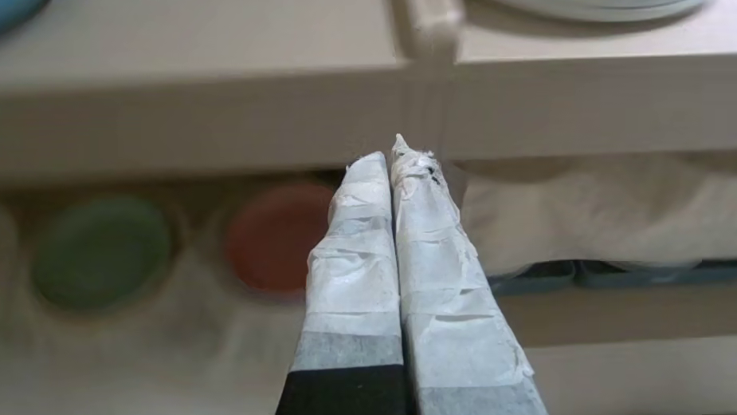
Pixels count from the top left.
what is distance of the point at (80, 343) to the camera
26.4 inches
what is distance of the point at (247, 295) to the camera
27.2 inches
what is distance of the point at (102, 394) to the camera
28.2 inches
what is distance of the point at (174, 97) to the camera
13.3 inches
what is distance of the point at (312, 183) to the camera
30.1 inches
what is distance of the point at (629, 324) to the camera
31.1 inches
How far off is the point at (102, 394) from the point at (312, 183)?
16.6 inches
